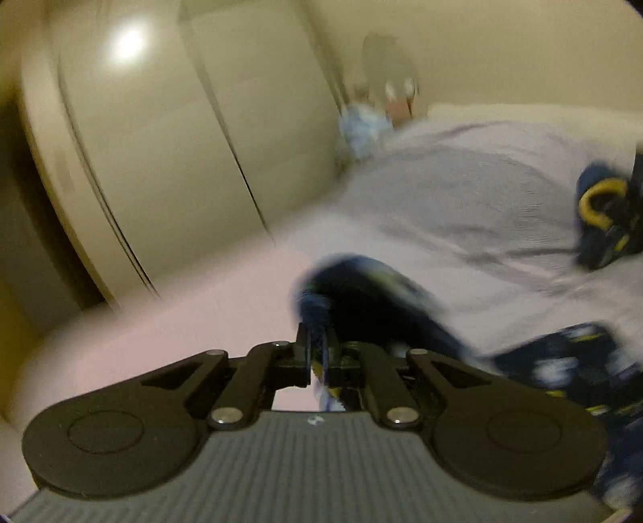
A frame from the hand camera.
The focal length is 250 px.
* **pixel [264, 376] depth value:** 7.5cm
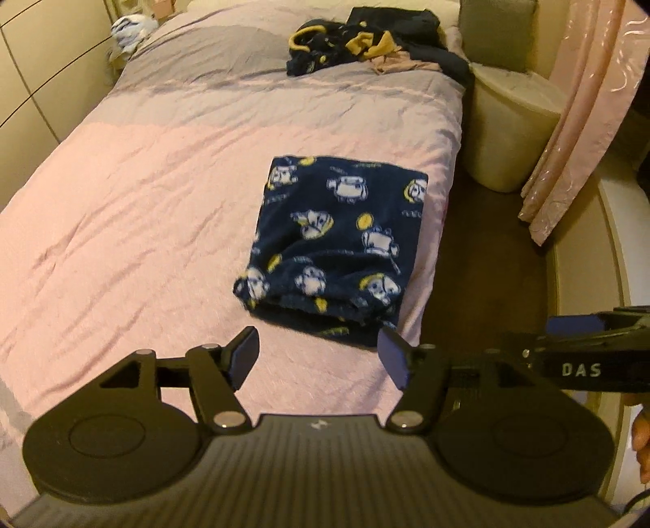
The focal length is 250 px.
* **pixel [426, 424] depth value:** 5.2cm
